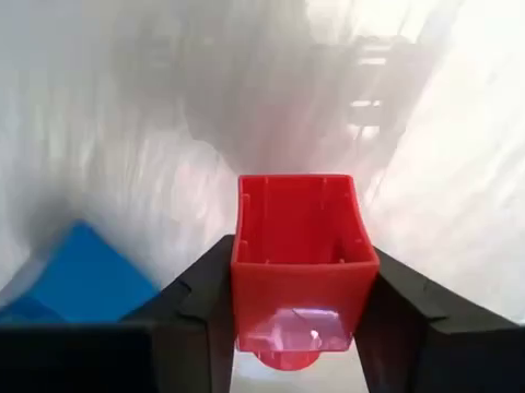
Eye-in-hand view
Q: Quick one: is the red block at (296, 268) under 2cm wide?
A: No
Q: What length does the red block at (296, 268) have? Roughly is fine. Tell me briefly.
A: It measures roughly 5cm.
